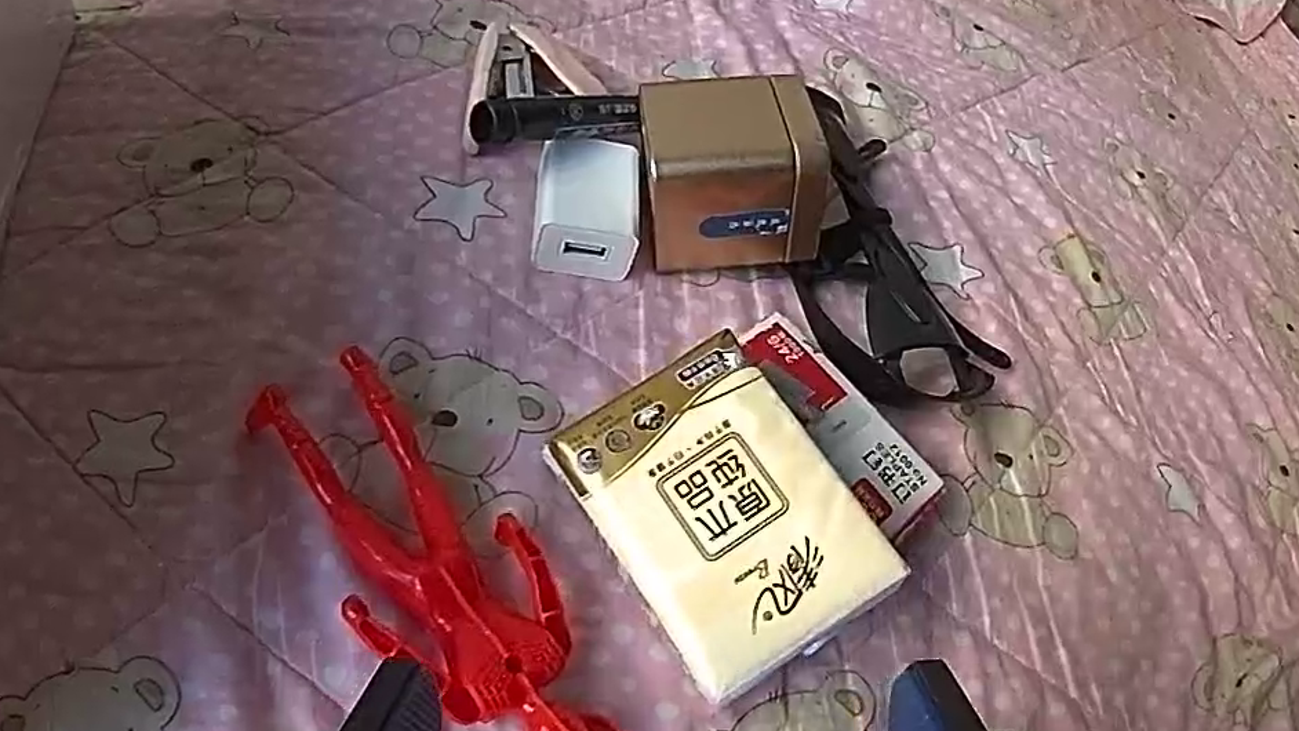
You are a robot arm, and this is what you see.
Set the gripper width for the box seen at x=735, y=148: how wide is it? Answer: About 5.2 centimeters.
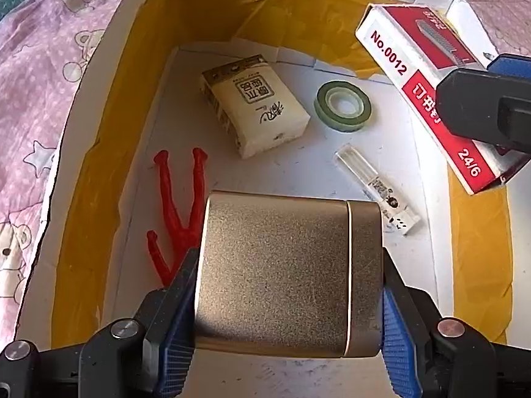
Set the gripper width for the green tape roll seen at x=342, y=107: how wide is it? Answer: About 4.8 centimeters.
